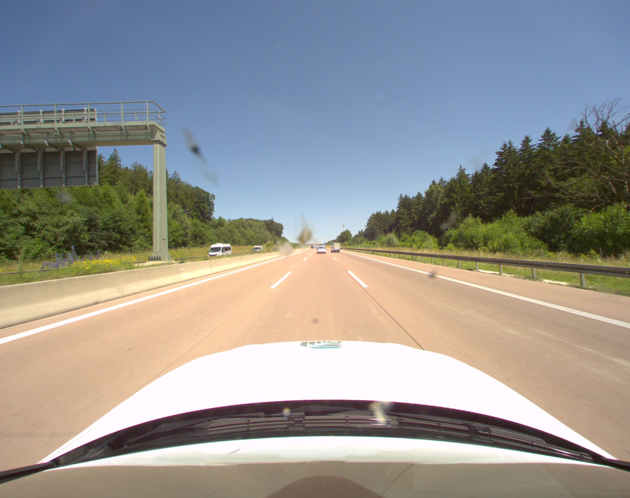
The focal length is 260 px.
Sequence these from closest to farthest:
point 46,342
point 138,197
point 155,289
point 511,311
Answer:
point 46,342 → point 511,311 → point 155,289 → point 138,197

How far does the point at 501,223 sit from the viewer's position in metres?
46.7

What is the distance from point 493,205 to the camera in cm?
6239

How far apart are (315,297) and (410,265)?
12332 millimetres

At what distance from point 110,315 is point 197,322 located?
8.16 ft

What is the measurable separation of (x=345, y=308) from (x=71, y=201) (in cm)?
4737

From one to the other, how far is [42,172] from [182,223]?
5533cm

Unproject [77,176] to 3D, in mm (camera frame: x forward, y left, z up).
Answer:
(13392, 12336, 3744)

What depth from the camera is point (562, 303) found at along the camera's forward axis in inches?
247

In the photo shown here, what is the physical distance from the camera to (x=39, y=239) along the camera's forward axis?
33.3 metres

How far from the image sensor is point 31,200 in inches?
1401

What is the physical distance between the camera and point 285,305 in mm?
6536

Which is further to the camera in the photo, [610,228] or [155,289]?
[610,228]

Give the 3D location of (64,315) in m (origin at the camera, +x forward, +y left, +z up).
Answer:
(6.15, 5.92, -1.55)

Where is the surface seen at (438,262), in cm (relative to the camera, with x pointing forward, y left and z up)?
(2014, -971, -101)

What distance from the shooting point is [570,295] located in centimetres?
711

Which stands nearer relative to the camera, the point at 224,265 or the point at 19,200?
the point at 224,265

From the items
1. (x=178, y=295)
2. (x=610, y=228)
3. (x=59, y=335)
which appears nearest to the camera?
(x=59, y=335)

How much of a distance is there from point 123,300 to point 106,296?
1.90 feet

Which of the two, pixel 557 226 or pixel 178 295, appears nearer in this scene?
pixel 178 295

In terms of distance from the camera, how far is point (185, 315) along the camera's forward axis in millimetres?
5945

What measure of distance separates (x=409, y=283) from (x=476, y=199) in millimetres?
82657

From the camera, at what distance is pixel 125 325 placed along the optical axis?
17.1ft
